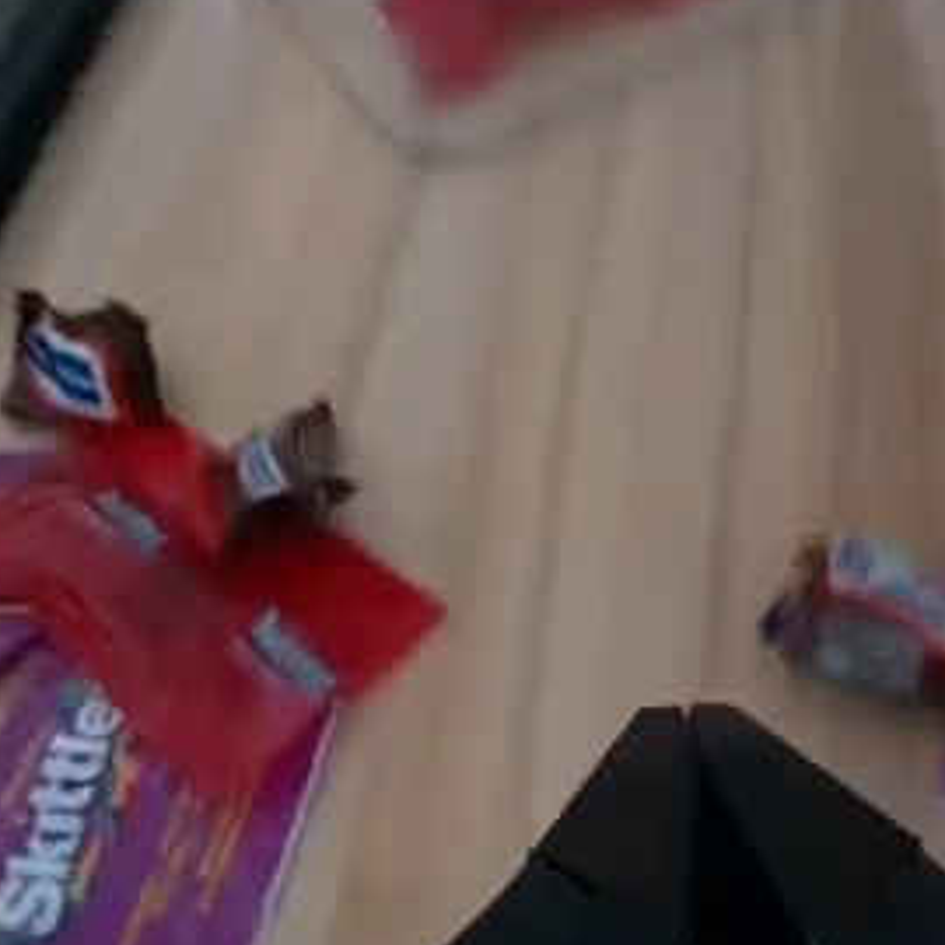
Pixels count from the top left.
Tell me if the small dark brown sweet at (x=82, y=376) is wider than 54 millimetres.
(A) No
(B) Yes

A

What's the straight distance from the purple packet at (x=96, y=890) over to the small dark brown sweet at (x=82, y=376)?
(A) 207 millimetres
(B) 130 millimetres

B

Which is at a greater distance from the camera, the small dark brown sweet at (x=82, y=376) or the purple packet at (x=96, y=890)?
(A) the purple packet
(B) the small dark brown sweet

B

